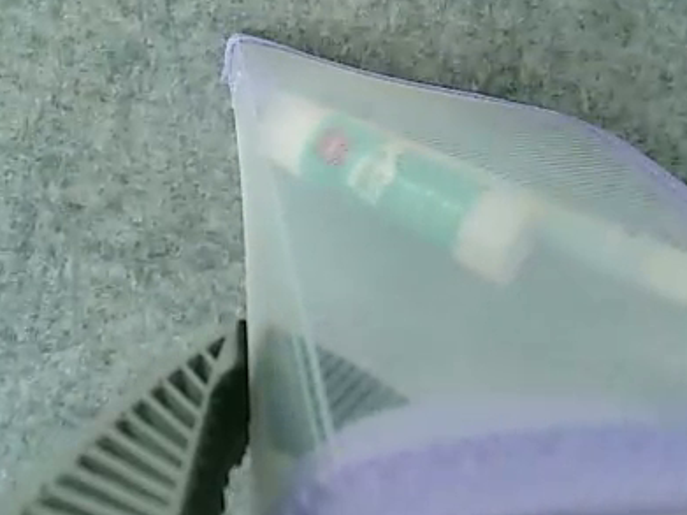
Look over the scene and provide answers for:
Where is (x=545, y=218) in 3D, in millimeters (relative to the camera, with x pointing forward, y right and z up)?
(229, 58, 11)

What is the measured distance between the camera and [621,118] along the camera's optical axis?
28.4 centimetres

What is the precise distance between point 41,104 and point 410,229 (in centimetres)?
13.1

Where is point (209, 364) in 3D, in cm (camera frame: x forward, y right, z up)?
(12.3, -2.1, -1.7)

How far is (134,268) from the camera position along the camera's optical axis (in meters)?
0.263

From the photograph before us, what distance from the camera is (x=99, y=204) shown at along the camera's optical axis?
260mm

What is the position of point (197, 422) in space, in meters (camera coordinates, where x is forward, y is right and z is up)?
(0.107, -0.020, -0.022)

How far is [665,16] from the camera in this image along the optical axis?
28.5 centimetres

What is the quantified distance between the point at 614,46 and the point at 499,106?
0.163 ft

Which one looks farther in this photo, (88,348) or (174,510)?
(88,348)

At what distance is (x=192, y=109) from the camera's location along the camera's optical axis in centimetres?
26.2

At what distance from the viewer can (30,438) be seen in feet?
0.855

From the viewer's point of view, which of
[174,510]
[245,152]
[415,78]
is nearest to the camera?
[174,510]

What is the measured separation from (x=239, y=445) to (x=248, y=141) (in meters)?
0.132

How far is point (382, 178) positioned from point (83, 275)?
0.108 m

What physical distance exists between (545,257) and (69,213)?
0.496 feet

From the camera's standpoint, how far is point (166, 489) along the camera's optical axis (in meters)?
0.094

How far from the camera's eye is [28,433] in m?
0.260

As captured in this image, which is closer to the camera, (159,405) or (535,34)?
(159,405)

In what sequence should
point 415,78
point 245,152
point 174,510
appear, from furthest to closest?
point 415,78 > point 245,152 > point 174,510

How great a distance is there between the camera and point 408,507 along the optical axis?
0.302 feet

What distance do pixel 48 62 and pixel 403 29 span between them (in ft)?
0.393

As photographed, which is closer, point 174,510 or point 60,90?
point 174,510
